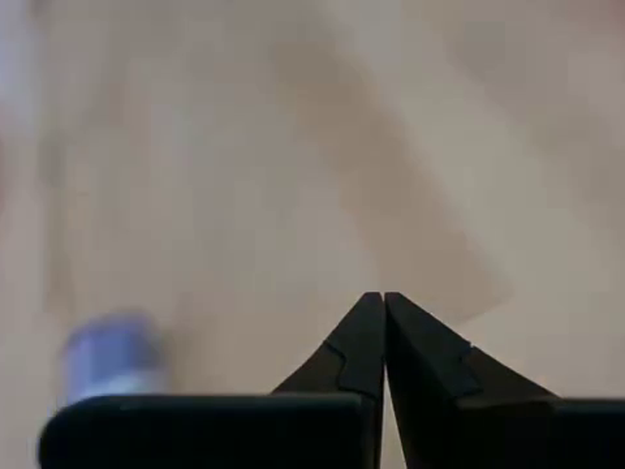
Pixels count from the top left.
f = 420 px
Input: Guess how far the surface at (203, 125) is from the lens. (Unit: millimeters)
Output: 256 millimeters
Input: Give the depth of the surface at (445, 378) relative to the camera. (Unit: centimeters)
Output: 6.2 centimeters
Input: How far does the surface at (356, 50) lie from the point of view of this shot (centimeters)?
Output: 26.0 centimeters
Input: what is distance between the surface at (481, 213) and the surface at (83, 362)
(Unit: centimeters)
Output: 18.0 centimeters
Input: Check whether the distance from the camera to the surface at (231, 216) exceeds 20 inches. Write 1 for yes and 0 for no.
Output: 0
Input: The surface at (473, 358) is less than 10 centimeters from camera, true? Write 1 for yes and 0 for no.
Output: 1
